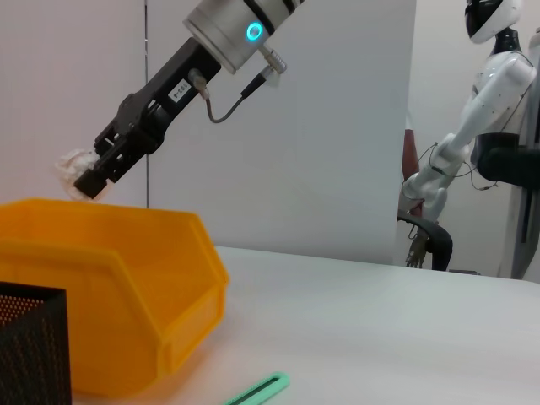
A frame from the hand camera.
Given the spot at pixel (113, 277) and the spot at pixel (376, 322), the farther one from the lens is the spot at pixel (376, 322).
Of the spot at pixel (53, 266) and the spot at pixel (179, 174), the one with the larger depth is the spot at pixel (179, 174).
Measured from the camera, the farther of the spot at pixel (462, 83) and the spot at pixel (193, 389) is the spot at pixel (462, 83).
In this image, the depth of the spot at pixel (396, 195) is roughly 763 millimetres.
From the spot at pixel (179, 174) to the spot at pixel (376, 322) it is 422 millimetres.
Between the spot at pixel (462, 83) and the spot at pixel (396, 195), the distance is 1754 millimetres.
